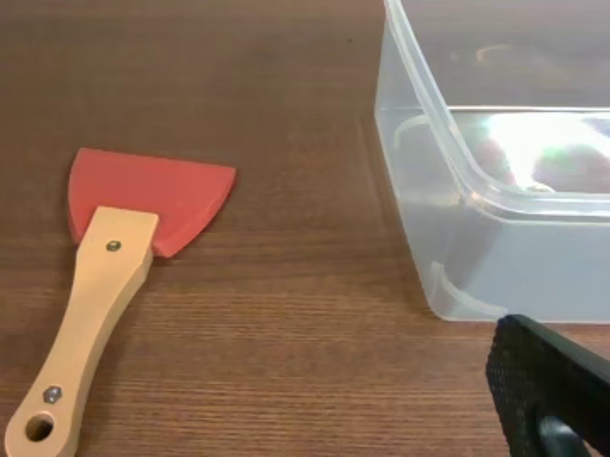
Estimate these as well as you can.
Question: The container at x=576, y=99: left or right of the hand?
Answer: right

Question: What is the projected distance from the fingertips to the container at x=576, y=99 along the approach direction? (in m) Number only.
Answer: 0.267

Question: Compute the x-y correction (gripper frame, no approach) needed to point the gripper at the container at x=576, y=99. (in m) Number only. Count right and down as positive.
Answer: (0.224, 0.054)

